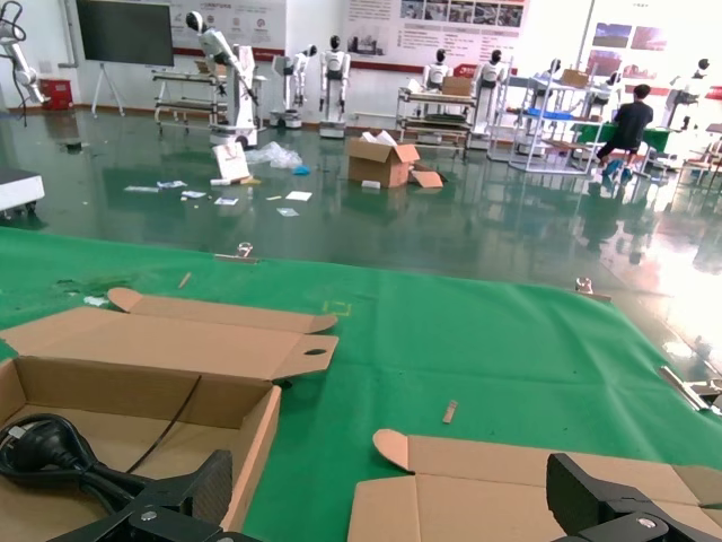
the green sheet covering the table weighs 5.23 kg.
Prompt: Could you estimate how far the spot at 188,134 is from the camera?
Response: approximately 5.29 m

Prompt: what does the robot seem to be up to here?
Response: it looks like it's packing or unpacking items at a table.

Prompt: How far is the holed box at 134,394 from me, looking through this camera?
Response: approximately 0.39 m

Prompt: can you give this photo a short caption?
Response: two black grippers reach over open cardboard boxes on a green-covered table, with white robots standing around the room behind.

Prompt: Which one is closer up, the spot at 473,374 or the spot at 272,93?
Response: the spot at 473,374

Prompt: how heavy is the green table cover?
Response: 5.23 kg

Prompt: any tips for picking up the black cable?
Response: grip it by the thick plug or the bundled part and lift slowly so the loose end doesn't snag.

